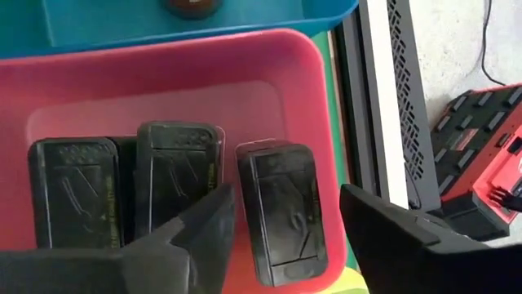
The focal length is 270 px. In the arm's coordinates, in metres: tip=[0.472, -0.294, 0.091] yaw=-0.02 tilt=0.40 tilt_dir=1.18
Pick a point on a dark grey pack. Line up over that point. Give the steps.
Dark grey pack: at (281, 204)
Going straight down, the gripper lands at: (288, 193)
Error right in the picture ≈ -0.004 m
Error up in the picture ≈ -0.004 m
Picture right, in the arm's axes = (cos(yaw), sin(yaw)) = (cos(-0.02), sin(-0.02)) = (1.000, -0.020)
Picture up, in the arm's axes = (-sin(yaw), cos(yaw)) = (0.020, 1.000)
Move = error right * picture right + error up * picture up = -0.004 * (1.000, -0.020) + (-0.004) * (0.020, 1.000) = (-0.004, -0.004) m
Goal = tip + move = (0.472, -0.294) + (-0.004, -0.004) = (0.468, -0.298) m
Length of the move = sqrt((-0.004)^2 + (-0.004)^2) = 0.006 m
Lined up already (within 0.02 m)? 0.006 < 0.02, so yes
